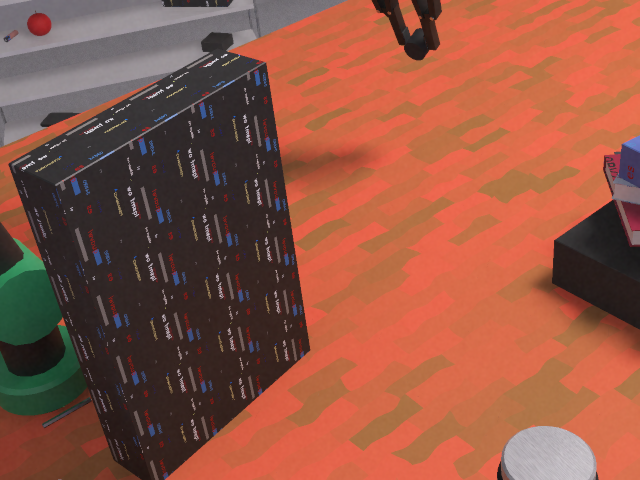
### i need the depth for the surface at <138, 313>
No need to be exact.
In camera coordinates, the surface at <138, 313> has a depth of 71 centimetres.

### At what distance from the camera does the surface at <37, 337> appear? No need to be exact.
From the viewpoint of this photo, the surface at <37, 337> is 85 centimetres away.

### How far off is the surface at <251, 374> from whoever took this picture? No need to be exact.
The surface at <251, 374> lies at roughly 85 centimetres from the camera.

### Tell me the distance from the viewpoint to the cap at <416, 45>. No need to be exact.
The z-distance from the camera to the cap at <416, 45> is 107 centimetres.

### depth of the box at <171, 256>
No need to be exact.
By my estimate, the box at <171, 256> is 72 centimetres from the camera.

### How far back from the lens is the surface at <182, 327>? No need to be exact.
In this image, the depth of the surface at <182, 327> is roughly 76 centimetres.

